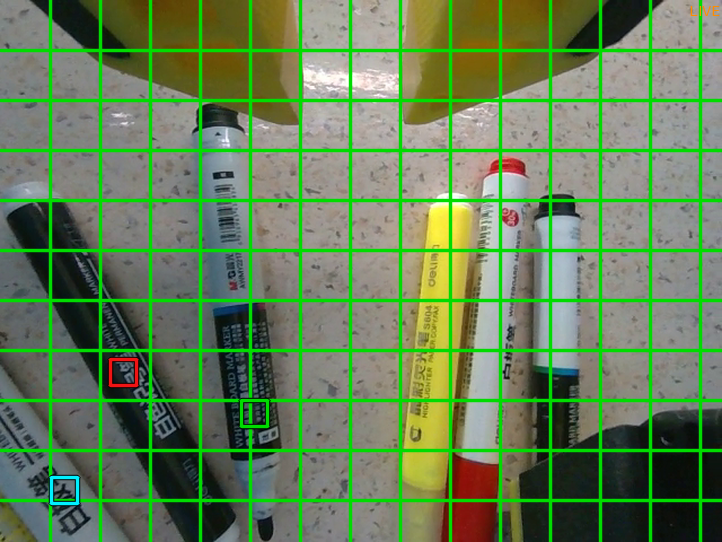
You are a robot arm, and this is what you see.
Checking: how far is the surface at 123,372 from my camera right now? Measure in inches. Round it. approx. 5 in
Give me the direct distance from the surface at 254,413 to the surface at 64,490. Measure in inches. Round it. approx. 2 in
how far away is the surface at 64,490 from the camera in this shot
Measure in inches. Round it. approx. 5 in
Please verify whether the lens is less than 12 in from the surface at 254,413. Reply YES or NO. YES
